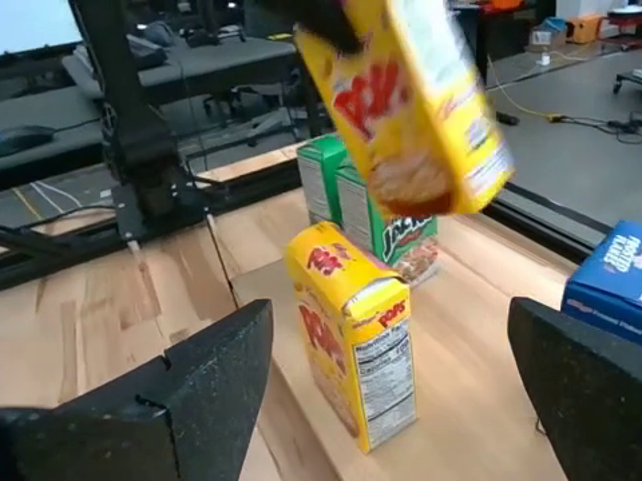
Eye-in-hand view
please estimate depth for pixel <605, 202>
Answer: Approximately 2.20 m.
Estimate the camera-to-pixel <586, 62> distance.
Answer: Approximately 4.37 m.
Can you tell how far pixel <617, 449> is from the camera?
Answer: Approximately 0.07 m.
